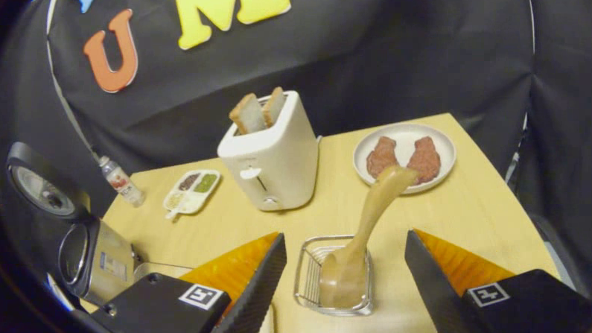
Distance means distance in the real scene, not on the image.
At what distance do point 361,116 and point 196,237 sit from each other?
58.2 centimetres

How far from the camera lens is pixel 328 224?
1.259 ft

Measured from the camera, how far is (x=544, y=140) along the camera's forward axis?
1.524 ft

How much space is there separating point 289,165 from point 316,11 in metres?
0.473

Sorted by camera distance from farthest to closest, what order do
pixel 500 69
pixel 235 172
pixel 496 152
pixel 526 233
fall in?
pixel 496 152 > pixel 500 69 > pixel 235 172 > pixel 526 233

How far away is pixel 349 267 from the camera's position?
219 mm

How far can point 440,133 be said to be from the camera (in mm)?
404

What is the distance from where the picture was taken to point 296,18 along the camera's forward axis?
20.77 inches

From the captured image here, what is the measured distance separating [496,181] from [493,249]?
144 millimetres

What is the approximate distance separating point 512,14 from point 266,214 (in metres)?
0.941

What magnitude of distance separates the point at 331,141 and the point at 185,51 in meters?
0.552

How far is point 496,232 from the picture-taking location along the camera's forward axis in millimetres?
237

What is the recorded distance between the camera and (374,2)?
1.524 ft

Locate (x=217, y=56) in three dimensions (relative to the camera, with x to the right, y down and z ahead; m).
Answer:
(-0.248, -0.354, 0.615)

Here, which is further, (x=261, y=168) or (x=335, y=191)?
(x=335, y=191)

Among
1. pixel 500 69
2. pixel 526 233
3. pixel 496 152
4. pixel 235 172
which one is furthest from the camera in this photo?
pixel 496 152

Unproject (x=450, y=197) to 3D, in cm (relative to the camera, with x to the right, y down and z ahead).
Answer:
(24.0, 6.2, 31.9)

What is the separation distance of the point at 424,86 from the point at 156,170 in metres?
0.980

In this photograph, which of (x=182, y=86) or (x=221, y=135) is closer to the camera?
(x=182, y=86)

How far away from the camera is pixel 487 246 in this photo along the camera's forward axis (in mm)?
229

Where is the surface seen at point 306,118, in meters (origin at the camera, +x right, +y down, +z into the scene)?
(0.021, -0.118, 0.511)

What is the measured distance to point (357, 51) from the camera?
563 millimetres

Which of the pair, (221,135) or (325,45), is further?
(221,135)
